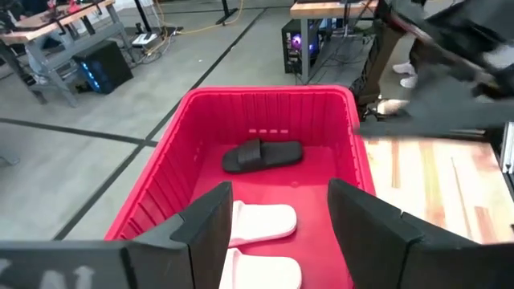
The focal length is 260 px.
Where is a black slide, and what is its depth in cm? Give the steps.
Location: (258, 156)
Opposite edges: (222, 161), (301, 146)
Span in the image = sqrt((301 - 222)^2 + (161 - 146)^2) = 80 px
True span: about 23.7 cm
Depth = focal length * true span / span in the image = 260 * 23.7 / 80 = 77.0 cm
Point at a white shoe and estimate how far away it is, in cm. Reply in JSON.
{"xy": [404, 68], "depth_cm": 254.3}
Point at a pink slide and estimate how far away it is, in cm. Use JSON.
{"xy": [252, 272], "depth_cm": 52.8}
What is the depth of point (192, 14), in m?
4.849
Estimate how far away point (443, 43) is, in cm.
31.2
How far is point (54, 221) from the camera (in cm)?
180.2
